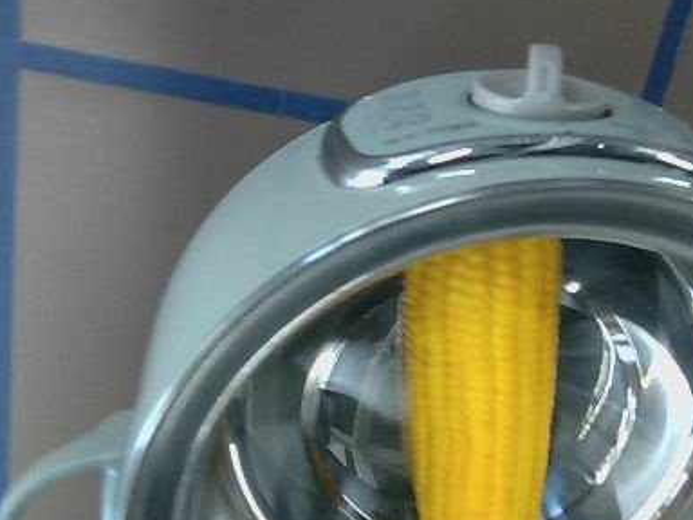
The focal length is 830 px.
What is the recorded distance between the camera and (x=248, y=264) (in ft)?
0.694

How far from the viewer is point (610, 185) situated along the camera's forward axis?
0.198m

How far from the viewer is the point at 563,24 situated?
0.312 m

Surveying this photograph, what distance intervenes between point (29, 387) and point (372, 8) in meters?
0.206

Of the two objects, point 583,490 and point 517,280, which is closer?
point 517,280

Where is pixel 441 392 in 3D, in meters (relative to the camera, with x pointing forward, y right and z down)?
(0.260, 0.030, 0.042)

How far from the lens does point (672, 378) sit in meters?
0.302

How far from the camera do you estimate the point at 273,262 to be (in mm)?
204

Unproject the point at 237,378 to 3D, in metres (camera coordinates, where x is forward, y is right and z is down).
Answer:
(0.210, -0.027, 0.030)

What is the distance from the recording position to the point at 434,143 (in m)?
0.212

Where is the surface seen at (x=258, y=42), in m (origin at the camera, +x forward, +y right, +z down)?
(0.310, -0.031, -0.078)

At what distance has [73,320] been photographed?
0.345m

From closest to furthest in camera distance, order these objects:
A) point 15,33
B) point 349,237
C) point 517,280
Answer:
point 349,237, point 517,280, point 15,33

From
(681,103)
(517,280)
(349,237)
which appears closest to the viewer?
(349,237)

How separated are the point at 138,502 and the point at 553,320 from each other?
5.22 inches

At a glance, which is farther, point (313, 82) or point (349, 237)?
point (313, 82)

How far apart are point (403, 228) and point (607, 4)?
0.541 ft

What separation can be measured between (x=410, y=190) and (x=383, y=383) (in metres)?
0.120

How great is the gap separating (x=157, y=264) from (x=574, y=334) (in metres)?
0.166

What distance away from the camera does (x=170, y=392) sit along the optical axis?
8.12 inches

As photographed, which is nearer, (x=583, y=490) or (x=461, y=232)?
(x=461, y=232)

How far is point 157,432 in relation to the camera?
0.683ft

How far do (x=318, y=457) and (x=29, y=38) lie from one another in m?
0.180
